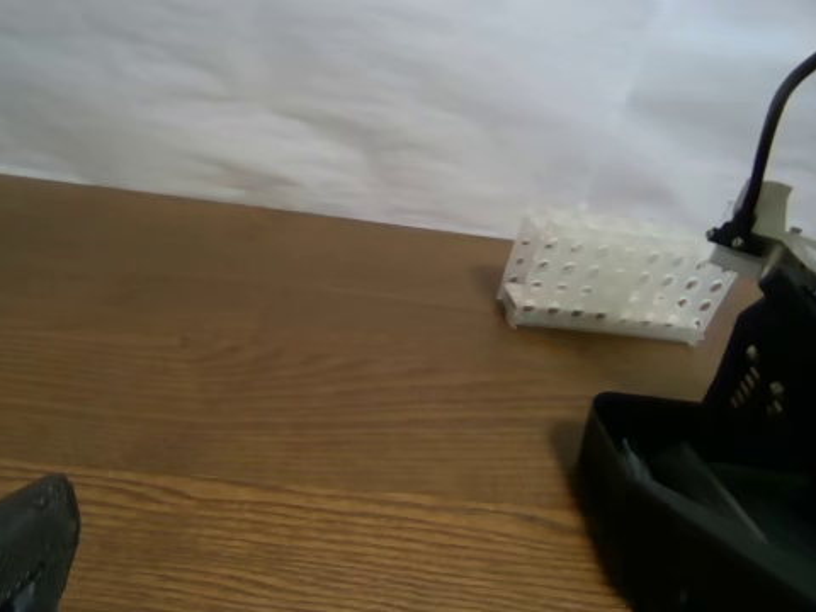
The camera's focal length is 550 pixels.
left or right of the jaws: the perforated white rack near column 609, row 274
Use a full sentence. From the hand's current position, the perforated white rack near column 609, row 274 is to the right.
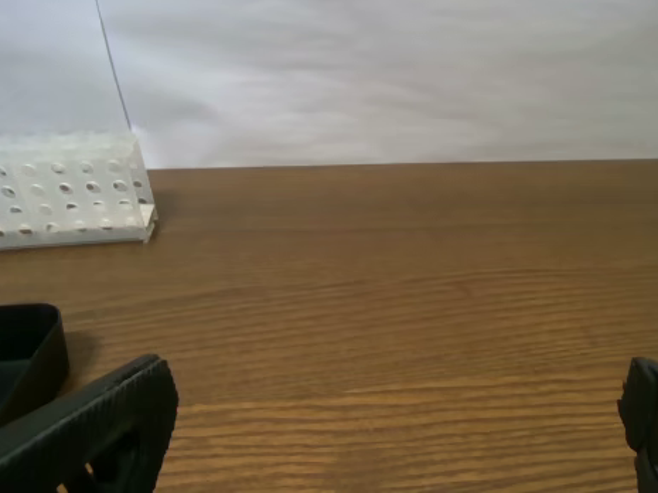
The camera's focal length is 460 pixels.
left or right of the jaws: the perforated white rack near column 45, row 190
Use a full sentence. From the hand's current position, the perforated white rack near column 45, row 190 is to the left.
